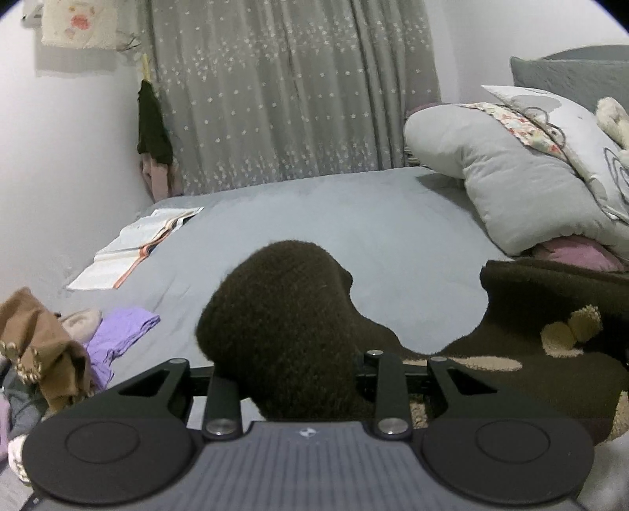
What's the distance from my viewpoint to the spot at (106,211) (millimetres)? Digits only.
1695
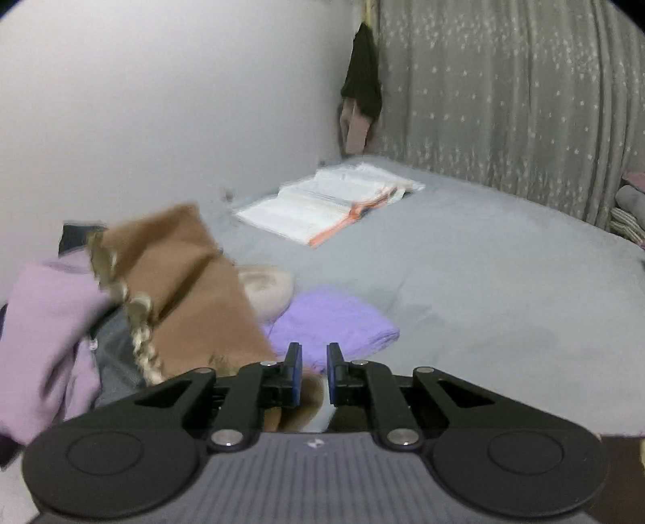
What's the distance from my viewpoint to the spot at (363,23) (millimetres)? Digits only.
1606
